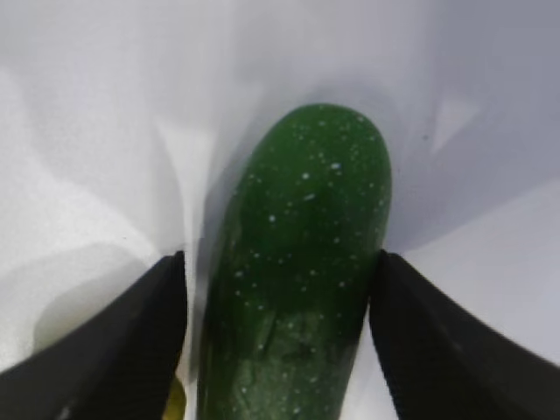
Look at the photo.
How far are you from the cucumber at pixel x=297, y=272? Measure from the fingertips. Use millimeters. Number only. 27
